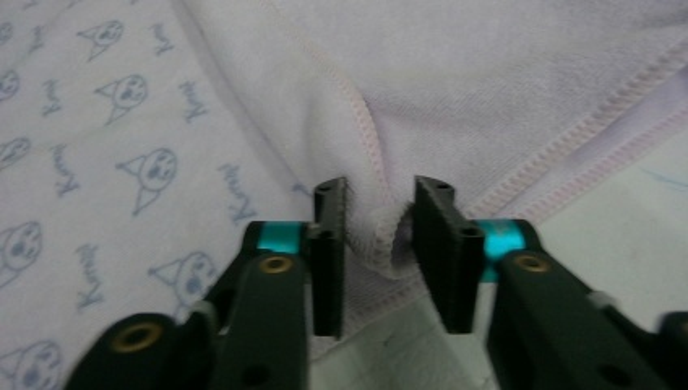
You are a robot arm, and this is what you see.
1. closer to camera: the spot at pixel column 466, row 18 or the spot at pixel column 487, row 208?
The spot at pixel column 487, row 208.
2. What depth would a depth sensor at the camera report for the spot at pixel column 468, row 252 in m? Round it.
0.07 metres.
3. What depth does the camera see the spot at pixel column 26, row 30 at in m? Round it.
0.22 metres.
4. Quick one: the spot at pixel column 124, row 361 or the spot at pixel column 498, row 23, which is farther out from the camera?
The spot at pixel column 498, row 23.
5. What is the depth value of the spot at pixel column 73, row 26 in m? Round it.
0.22 metres.
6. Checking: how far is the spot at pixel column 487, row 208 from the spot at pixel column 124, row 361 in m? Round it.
0.11 metres.
